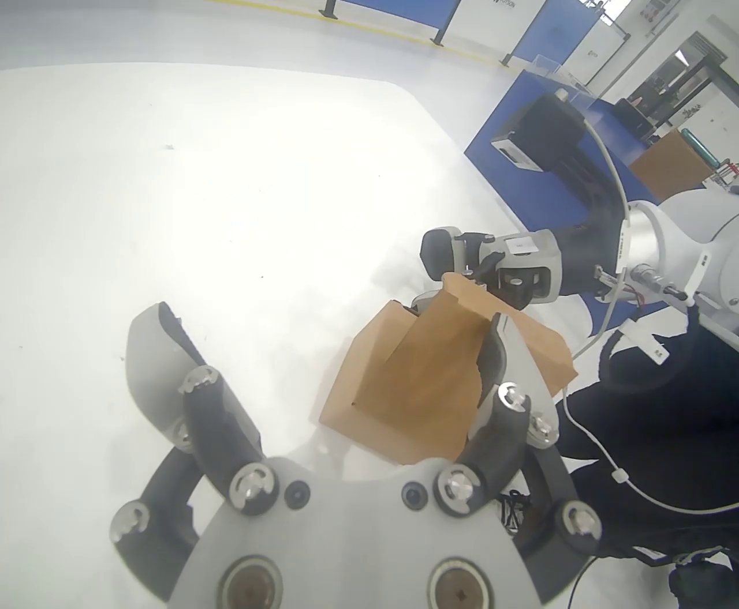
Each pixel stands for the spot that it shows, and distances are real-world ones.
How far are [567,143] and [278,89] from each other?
0.421 meters

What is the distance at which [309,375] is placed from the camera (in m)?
0.230

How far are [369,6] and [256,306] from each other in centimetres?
366.2

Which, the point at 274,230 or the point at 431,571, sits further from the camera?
the point at 274,230

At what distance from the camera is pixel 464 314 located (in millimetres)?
131

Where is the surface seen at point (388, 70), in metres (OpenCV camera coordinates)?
(0.257, -2.041, 2.317)

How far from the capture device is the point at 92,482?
6.04 inches

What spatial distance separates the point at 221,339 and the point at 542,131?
0.851 feet

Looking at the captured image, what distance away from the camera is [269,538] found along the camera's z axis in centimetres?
5.2

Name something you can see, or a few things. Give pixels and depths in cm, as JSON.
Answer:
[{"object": "carton", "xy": [405, 381], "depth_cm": 15.0}]

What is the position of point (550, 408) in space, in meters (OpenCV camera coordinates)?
(0.060, 0.032, 0.084)

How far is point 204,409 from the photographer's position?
0.234 feet

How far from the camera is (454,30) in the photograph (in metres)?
2.936

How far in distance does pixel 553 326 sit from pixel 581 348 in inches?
2.05

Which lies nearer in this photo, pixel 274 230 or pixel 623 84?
pixel 274 230

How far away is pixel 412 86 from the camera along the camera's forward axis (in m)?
2.312

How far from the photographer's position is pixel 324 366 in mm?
238

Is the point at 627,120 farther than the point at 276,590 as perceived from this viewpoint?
Yes
